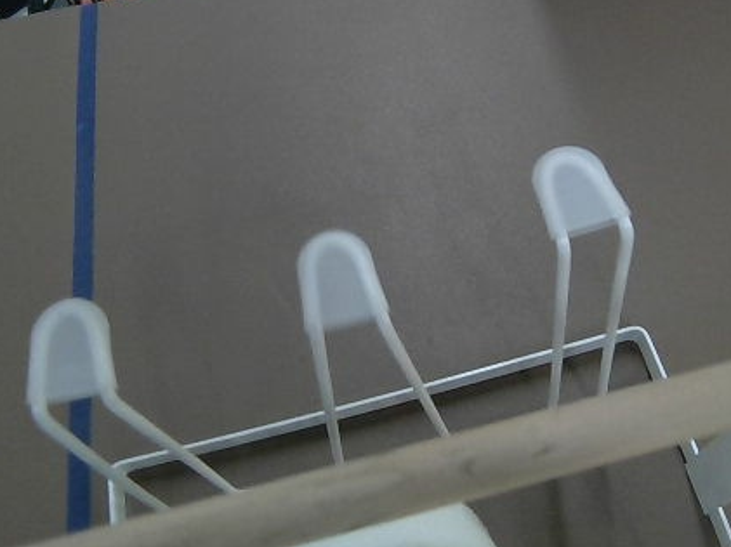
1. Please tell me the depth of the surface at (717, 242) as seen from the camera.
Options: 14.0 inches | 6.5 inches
14.0 inches
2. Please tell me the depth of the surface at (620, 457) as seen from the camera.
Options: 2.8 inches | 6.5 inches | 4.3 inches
6.5 inches
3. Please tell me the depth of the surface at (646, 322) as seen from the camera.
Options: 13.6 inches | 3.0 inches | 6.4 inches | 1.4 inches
13.6 inches
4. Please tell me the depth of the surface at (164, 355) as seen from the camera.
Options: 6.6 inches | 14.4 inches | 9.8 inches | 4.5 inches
14.4 inches
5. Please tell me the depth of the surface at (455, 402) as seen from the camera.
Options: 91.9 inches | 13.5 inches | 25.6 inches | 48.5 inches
13.5 inches
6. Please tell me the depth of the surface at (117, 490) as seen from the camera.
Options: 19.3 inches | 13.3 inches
13.3 inches
